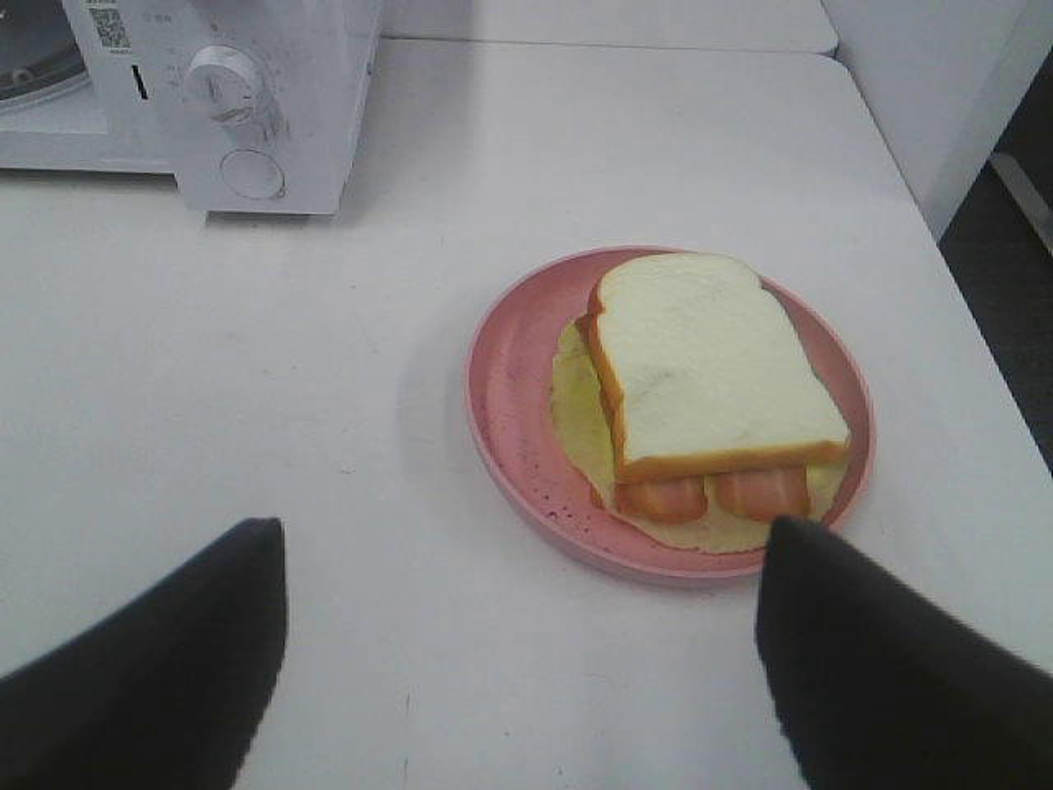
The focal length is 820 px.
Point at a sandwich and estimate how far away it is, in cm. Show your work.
Location: (696, 418)
Endpoints: (579, 468), (801, 346)
Size in the image = √((801 − 579)² + (468 − 346)²) = 253 px
Real size ≈ 12.6 cm
Depth = focal length × real size ÷ size in the image = 820 × 12.6 ÷ 253 = 40.8 cm
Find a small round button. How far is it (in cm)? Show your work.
Location: (250, 173)
Endpoints: (222, 174), (283, 174)
Size in the image = 283 − 222 = 61 px
Real size ≈ 3.5 cm
Depth = focal length × real size ÷ size in the image = 820 × 3.5 ÷ 61 = 47.0 cm
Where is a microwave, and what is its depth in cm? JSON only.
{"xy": [236, 97], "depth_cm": 43.2}
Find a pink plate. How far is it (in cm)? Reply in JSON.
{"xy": [514, 346], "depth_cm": 45.5}
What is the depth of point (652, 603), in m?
0.38
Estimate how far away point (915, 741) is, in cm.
8.0
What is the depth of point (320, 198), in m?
0.50
